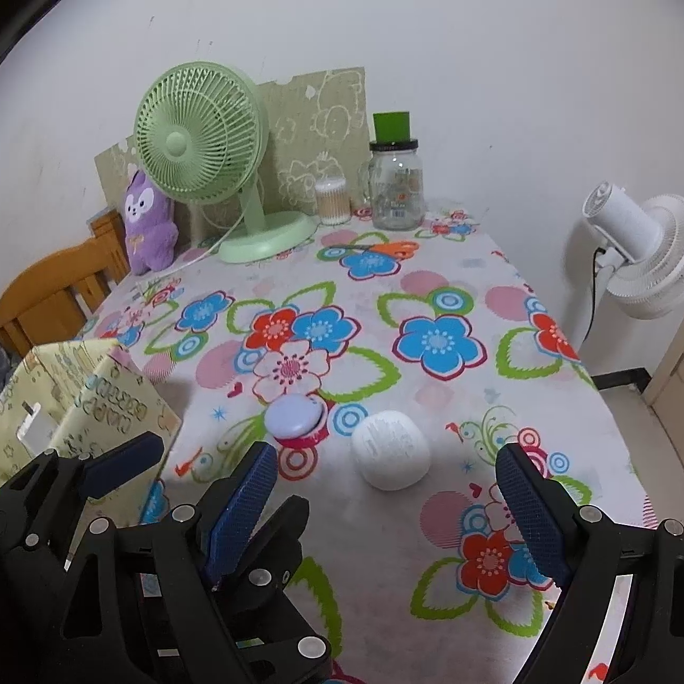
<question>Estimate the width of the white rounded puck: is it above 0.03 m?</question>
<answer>yes</answer>
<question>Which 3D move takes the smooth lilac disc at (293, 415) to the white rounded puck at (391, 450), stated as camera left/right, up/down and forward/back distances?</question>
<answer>right 0.070 m; down 0.014 m; back 0.037 m</answer>
